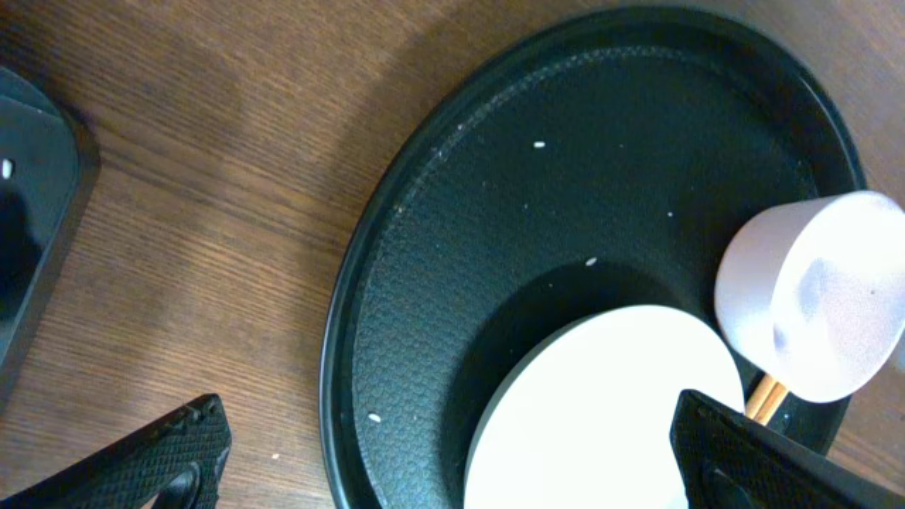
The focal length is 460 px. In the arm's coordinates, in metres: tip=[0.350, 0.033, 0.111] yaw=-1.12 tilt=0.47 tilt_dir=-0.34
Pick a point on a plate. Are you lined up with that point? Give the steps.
Plate: pixel (608, 409)
Where the gripper would land: (362, 296)
Gap right in the image ~ 0.141 m
Gap up in the image ~ -0.077 m
Image right, in the arm's axes = (cos(yaw), sin(yaw)) = (cos(-1.12), sin(-1.12)) = (0.436, -0.900)
Image up, in the arm's axes = (-sin(yaw), cos(yaw)) = (0.900, 0.436)
Move = gap right * image right + gap up * image up = 0.141 * (0.436, -0.900) + (-0.077) * (0.900, 0.436) = (-0.008, -0.160) m
Target = tip + move = (0.350, 0.033) + (-0.008, -0.160) = (0.342, -0.127) m
Length of the move = sqrt((-0.008)**2 + (-0.160)**2) = 0.160 m
Lined up (within 0.02 m)? 0.160 >= 0.02, so no
